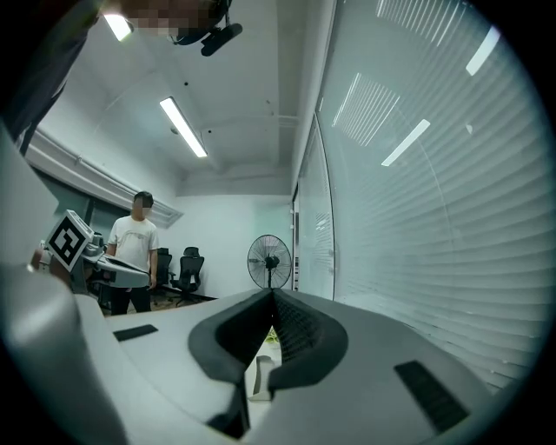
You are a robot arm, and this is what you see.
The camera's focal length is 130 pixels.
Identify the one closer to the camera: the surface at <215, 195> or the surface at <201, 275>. The surface at <201, 275> is closer.
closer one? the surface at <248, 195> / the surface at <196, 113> It looks like the surface at <196, 113> is nearer.
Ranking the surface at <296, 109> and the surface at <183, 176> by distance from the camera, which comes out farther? The surface at <183, 176>, I'd say.
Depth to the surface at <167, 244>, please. Looks like 2.77 metres.
